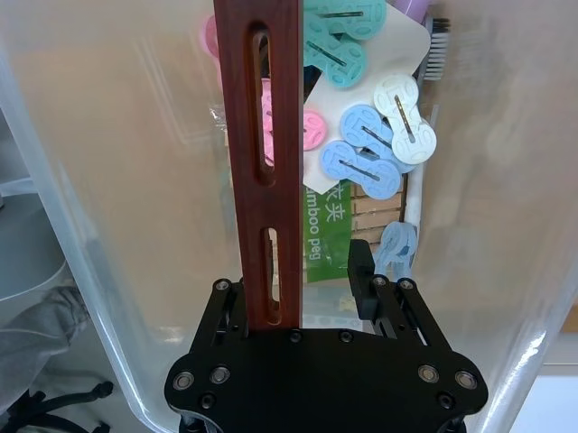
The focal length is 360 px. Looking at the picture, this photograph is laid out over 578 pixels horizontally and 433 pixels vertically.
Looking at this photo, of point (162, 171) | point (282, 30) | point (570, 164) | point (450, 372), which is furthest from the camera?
point (162, 171)

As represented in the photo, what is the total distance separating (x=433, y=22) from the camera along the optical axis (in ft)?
0.675

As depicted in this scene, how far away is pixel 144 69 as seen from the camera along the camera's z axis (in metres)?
0.261

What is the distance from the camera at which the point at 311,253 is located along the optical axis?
0.921ft

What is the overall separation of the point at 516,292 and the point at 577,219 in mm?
77

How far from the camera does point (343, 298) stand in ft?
0.954

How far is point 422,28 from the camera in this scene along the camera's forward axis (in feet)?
0.639

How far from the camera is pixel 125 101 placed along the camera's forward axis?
0.276 metres

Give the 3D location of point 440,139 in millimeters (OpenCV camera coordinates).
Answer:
(108, -55, 249)

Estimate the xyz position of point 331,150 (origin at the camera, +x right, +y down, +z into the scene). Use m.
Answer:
(0.028, -0.043, 0.226)

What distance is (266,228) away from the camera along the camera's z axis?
4.12 inches

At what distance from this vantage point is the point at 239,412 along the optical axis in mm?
100

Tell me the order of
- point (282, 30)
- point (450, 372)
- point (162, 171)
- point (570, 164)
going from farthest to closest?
point (162, 171), point (570, 164), point (450, 372), point (282, 30)

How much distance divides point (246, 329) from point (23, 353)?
106.3 centimetres

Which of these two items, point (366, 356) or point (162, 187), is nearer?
point (366, 356)

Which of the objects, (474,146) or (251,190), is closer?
(251,190)

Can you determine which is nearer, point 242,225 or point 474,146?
point 242,225

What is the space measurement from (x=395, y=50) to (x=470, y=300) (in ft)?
0.739

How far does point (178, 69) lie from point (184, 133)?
1.86 inches

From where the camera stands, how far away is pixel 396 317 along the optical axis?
14.1 cm

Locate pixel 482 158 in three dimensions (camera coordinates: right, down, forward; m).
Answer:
(0.139, -0.042, 0.250)

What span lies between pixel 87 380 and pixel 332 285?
1510 mm

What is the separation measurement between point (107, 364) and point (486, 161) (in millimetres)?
1505
